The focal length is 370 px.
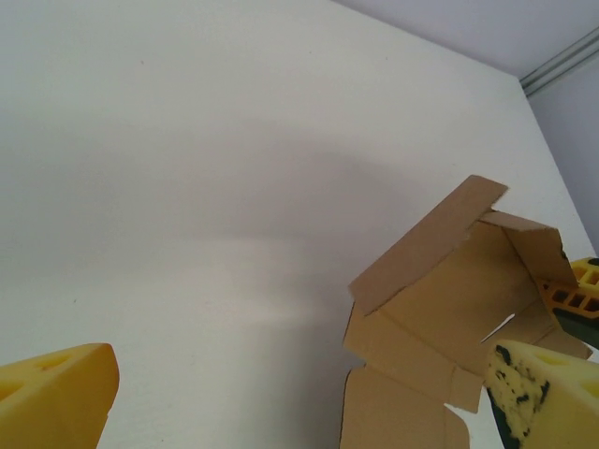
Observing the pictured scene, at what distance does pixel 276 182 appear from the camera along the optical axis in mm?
329

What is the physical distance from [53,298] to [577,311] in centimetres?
35.2

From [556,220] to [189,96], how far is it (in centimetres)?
59.1

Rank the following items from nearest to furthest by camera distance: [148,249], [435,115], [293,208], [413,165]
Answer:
[148,249], [293,208], [413,165], [435,115]

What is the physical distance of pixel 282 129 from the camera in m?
0.356

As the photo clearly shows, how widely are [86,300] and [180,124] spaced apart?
0.503 ft

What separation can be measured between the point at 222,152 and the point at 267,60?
133 millimetres

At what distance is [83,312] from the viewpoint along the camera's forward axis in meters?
0.219

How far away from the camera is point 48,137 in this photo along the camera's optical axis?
245 millimetres

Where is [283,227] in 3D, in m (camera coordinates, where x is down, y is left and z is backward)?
(0.003, 0.011, -0.315)

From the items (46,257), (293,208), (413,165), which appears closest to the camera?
(46,257)

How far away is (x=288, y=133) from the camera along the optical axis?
1.176 ft

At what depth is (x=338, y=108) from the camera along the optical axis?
411 mm

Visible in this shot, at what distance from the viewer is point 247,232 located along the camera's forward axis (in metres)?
0.296

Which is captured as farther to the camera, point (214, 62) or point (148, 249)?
point (214, 62)

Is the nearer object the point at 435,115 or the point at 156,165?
the point at 156,165

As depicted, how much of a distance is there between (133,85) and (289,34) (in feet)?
0.665

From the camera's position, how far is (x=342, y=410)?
0.281 metres

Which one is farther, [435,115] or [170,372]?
[435,115]

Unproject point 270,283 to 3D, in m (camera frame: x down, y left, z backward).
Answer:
(0.047, 0.021, -0.289)

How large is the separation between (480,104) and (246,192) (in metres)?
0.484

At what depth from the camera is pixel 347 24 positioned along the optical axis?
1.583 ft

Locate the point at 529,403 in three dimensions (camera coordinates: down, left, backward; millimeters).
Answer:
(38, -50, -78)
